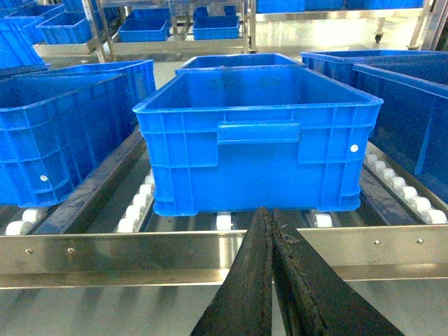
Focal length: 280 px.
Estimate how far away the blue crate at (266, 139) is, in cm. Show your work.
Real size ≈ 29.9 cm
Edges: (147, 143), (368, 136)
Apparent size = √((368 − 147)² + (143 − 136)²) = 221 px
Distance = focal length × real size / apparent size = 280 × 29.9 / 221 = 37.9 cm
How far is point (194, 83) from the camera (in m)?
0.758
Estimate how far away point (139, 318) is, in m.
0.637
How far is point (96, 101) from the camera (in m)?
0.611
